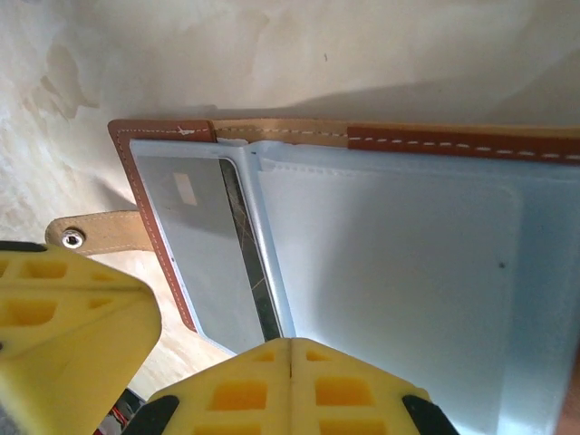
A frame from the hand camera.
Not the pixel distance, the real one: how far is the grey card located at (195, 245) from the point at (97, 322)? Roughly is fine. 5cm
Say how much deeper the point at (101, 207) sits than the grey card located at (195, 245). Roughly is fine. 6cm
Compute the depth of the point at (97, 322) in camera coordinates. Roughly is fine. 8cm
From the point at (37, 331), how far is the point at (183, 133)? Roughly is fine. 6cm
